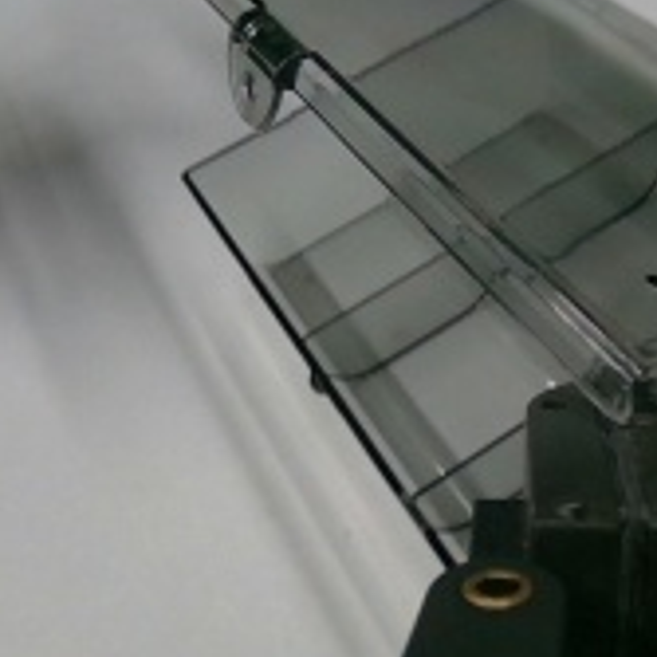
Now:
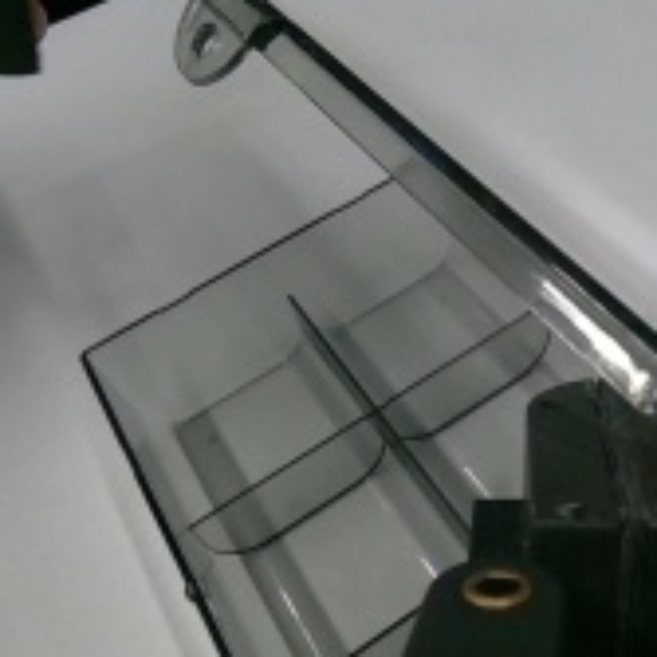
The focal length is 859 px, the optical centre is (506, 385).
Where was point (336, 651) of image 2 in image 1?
[449, 460]
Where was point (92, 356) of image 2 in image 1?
[195, 175]
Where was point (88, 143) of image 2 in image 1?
[157, 19]
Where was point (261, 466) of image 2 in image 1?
[361, 300]
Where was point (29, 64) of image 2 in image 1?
moved
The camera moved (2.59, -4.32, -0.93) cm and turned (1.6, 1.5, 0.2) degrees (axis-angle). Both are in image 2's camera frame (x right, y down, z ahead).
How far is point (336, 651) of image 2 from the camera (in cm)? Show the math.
Same point in image 1: (449, 460)
Lens distortion: small
Without the rotation = (449, 460) rotated by (-1.6, -1.5, -0.2) degrees = (426, 485)
Parallax in y = 485 - 651 = -166 px
Pixels from centre = 485 - 385 = 100 px
Depth = (focal length · move down - pixels from centre · move ahead) / parallax = (859 · (-4.32) - 100 · (-0.93)) / (-166) = (-3710.88 - (-93)) / (-166) = -3617.88 / (-166) = 21.8 cm
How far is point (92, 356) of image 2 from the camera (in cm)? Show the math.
Same point in image 1: (195, 175)
Lens distortion: small
Without the rotation = (195, 175) rotated by (-1.6, -1.5, -0.2) degrees = (171, 199)
Parallax in y = 199 - 356 = -157 px
Pixels from centre = 199 - 385 = -186 px
Depth = (focal length · move down - pixels from centre · move ahead) / parallax = (859 · (-4.32) - (-186) · (-0.93)) / (-157) = (-3710.88 - 172.98) / (-157) = -3883.86 / (-157) = 24.7 cm
